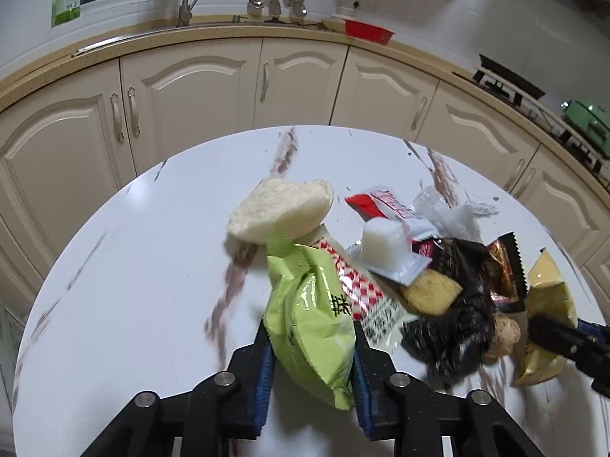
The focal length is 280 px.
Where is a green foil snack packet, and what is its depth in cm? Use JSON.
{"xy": [307, 313], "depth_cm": 9.3}
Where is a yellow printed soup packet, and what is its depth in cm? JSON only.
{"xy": [549, 297], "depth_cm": 13.4}
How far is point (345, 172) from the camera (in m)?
0.26
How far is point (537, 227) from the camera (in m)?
0.29
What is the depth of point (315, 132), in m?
0.31
